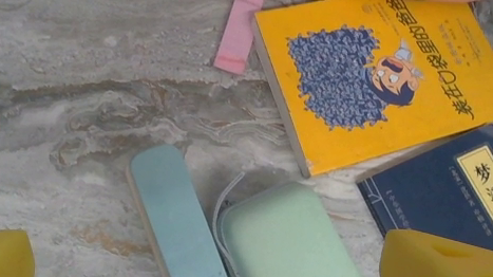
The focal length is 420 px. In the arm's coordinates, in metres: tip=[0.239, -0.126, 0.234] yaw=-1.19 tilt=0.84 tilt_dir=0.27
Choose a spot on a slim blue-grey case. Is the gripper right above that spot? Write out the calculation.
Slim blue-grey case: at (186, 257)
Where the gripper would land: (172, 263)
Error right in the image: about 0.008 m
Error up in the image: about 0.003 m
Image right, in the arm's axes = (cos(yaw), sin(yaw)) = (cos(-1.19), sin(-1.19)) = (0.372, -0.928)
Image up, in the arm's axes = (-sin(yaw), cos(yaw)) = (0.928, 0.372)
Move = error right * image right + error up * image up = 0.008 * (0.372, -0.928) + 0.003 * (0.928, 0.372) = (0.006, -0.006) m
Target = tip + move = (0.239, -0.126) + (0.006, -0.006) = (0.245, -0.132) m
Distance to move = sqrt(0.006^2 + (-0.006)^2) = 0.008 m
Lined up (within 0.02 m)? 0.008 < 0.02, so yes
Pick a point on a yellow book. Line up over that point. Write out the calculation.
Yellow book: at (380, 77)
Where the gripper would land: (172, 263)
Error right in the image: about 0.174 m
Error up in the image: about 0.147 m
Image right, in the arm's axes = (cos(yaw), sin(yaw)) = (cos(-1.19), sin(-1.19)) = (0.372, -0.928)
Image up, in the arm's axes = (-sin(yaw), cos(yaw)) = (0.928, 0.372)
Move = error right * image right + error up * image up = 0.174 * (0.372, -0.928) + 0.147 * (0.928, 0.372) = (0.201, -0.107) m
Target = tip + move = (0.239, -0.126) + (0.201, -0.107) = (0.440, -0.233) m
Distance to move = sqrt(0.201^2 + (-0.107)^2) = 0.228 m
Lined up before the move (within 0.02 m)? 0.228 >= 0.02, so no
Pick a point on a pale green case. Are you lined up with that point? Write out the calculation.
Pale green case: at (301, 268)
Where the gripper would land: (172, 263)
Error right in the image: about 0.082 m
Error up in the image: about -0.003 m
Image right, in the arm's axes = (cos(yaw), sin(yaw)) = (cos(-1.19), sin(-1.19)) = (0.372, -0.928)
Image up, in the arm's axes = (-sin(yaw), cos(yaw)) = (0.928, 0.372)
Move = error right * image right + error up * image up = 0.082 * (0.372, -0.928) + (-0.003) * (0.928, 0.372) = (0.028, -0.077) m
Target = tip + move = (0.239, -0.126) + (0.028, -0.077) = (0.267, -0.203) m
Distance to move = sqrt(0.028^2 + (-0.077)^2) = 0.082 m
Lined up (within 0.02 m)? 0.082 >= 0.02, so no
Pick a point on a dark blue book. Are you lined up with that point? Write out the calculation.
Dark blue book: at (459, 194)
Where the gripper would land: (172, 263)
Error right in the image: about 0.230 m
Error up in the image: about 0.051 m
Image right, in the arm's axes = (cos(yaw), sin(yaw)) = (cos(-1.19), sin(-1.19)) = (0.372, -0.928)
Image up, in the arm's axes = (-sin(yaw), cos(yaw)) = (0.928, 0.372)
Move = error right * image right + error up * image up = 0.230 * (0.372, -0.928) + 0.051 * (0.928, 0.372) = (0.133, -0.194) m
Target = tip + move = (0.239, -0.126) + (0.133, -0.194) = (0.372, -0.320) m
Distance to move = sqrt(0.133^2 + (-0.194)^2) = 0.235 m
Lined up (within 0.02 m)? 0.235 >= 0.02, so no
